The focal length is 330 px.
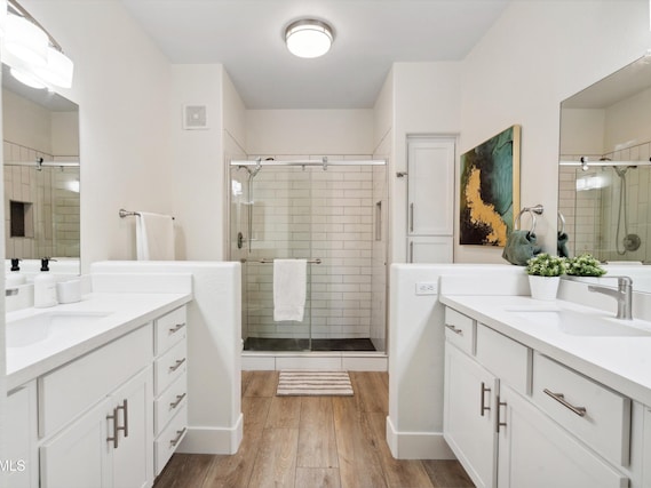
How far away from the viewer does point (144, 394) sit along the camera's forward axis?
4.11 feet

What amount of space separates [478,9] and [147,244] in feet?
8.73

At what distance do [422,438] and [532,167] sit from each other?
166 centimetres

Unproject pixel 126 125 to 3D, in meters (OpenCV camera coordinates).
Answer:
(-1.31, -0.78, 2.10)

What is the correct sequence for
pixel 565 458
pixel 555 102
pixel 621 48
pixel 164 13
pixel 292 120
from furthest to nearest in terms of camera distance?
pixel 292 120, pixel 164 13, pixel 555 102, pixel 621 48, pixel 565 458

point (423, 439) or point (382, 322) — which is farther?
point (382, 322)

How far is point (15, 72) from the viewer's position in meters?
1.30

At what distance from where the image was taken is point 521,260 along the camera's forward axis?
6.11 ft

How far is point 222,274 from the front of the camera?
5.66ft

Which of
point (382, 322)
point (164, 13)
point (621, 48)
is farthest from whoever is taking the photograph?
point (382, 322)

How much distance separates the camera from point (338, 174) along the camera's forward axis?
11.7ft

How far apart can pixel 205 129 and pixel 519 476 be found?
2975 mm

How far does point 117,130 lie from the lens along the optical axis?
6.53ft

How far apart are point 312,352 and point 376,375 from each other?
596mm

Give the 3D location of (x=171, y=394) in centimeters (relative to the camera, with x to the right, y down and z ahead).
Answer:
(-72, 70, 150)

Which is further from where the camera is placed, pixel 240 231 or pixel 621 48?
pixel 240 231

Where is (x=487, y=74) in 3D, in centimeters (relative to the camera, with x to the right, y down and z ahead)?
(118, -124, 248)

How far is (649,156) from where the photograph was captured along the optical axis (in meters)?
1.31

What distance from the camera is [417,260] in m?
2.99

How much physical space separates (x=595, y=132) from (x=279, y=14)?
1949 millimetres

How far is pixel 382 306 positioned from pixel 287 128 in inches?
88.8

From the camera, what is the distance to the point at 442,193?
302 cm

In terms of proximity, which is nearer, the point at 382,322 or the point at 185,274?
the point at 185,274
